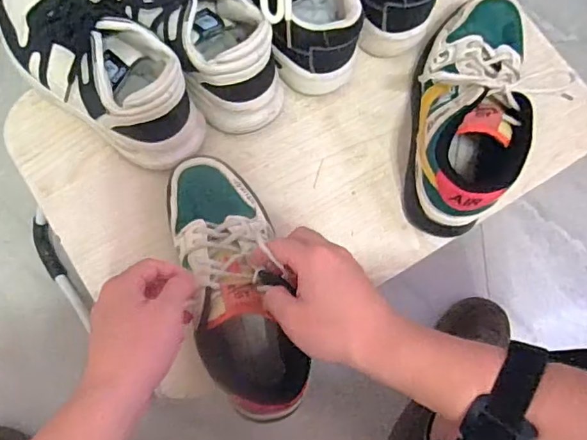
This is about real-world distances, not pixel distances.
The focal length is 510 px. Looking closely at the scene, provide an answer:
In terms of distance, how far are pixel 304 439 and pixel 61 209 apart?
49.8 centimetres

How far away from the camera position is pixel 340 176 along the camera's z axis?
0.594 m

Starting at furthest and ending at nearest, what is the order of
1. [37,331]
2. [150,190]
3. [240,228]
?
[37,331], [150,190], [240,228]

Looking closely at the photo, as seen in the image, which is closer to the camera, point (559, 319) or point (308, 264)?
point (308, 264)

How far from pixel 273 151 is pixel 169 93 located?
0.150 m

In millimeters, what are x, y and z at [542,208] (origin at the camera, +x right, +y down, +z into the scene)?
(410, -14, 935)

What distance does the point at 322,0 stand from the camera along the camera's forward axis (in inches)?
23.82

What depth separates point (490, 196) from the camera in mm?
513

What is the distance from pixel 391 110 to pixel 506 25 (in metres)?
0.148

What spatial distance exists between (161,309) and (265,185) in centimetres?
24.7

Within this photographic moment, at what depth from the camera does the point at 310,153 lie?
0.595m

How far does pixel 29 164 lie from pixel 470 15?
510 mm

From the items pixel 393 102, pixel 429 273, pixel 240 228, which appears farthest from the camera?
pixel 429 273

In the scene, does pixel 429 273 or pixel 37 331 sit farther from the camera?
pixel 429 273

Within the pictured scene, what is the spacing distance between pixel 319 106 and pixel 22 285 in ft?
1.724

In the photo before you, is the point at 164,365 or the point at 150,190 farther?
the point at 150,190

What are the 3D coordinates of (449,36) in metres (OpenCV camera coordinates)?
(0.162, -0.195, 0.601)

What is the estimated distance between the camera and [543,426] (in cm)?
30.1

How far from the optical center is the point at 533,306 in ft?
2.844

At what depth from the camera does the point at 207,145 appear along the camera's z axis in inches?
22.26

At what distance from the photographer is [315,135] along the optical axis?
60.4cm

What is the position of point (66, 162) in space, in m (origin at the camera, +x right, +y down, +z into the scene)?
(-0.258, -0.064, 0.550)

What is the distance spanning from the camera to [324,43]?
53.6cm
